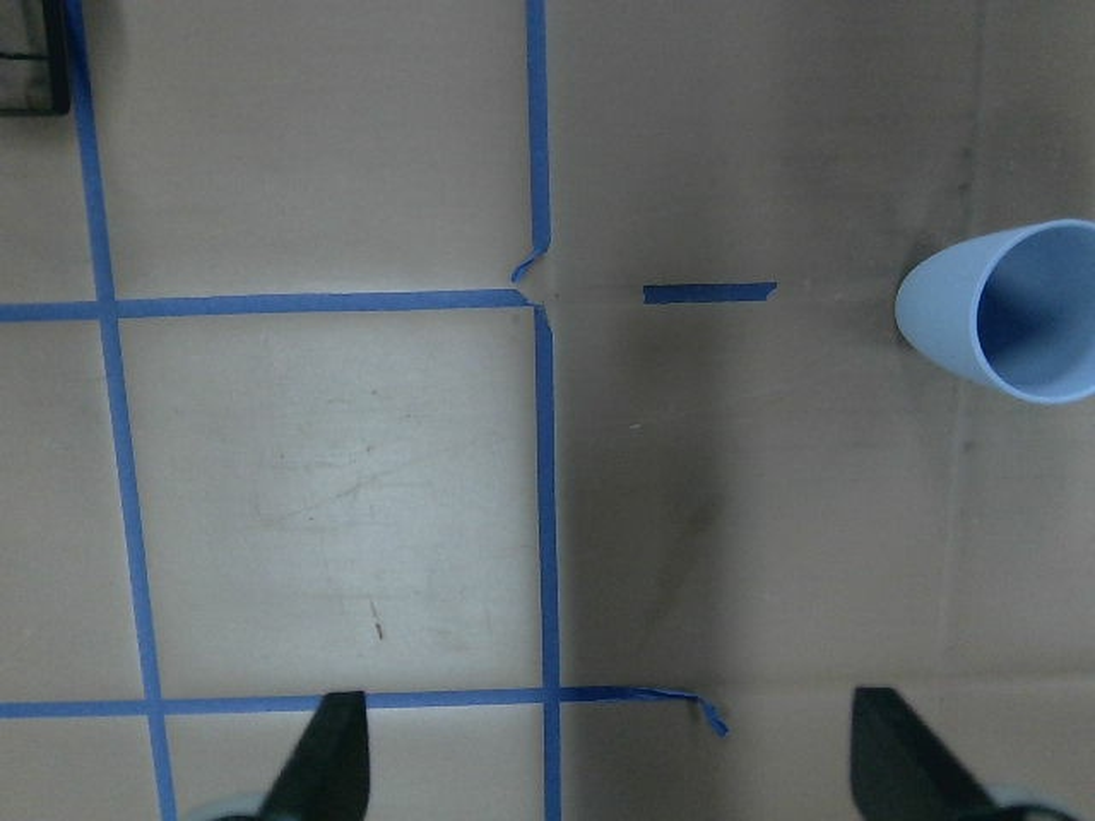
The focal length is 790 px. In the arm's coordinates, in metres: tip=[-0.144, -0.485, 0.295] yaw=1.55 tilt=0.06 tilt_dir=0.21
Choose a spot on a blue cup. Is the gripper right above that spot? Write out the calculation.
Blue cup: at (998, 308)
Where the gripper would land: (566, 429)
Gap right in the image ≈ 0.237 m
Gap up in the image ≈ 0.067 m
Image right, in the arm's axes = (cos(yaw), sin(yaw)) = (cos(1.55), sin(1.55)) = (0.021, 1.000)
Image up, in the arm's axes = (-sin(yaw), cos(yaw)) = (-1.000, 0.021)
Move = gap right × image right + gap up × image up = 0.237 × (0.021, 1.000) + 0.067 × (-1.000, 0.021) = (-0.062, 0.238) m
Goal = tip + move = (-0.144, -0.485) + (-0.062, 0.238) = (-0.206, -0.247) m
Distance to move = √((-0.062)² + 0.238²) = 0.246 m
Lined up (within 0.02 m)? 0.246 ≥ 0.02, so no
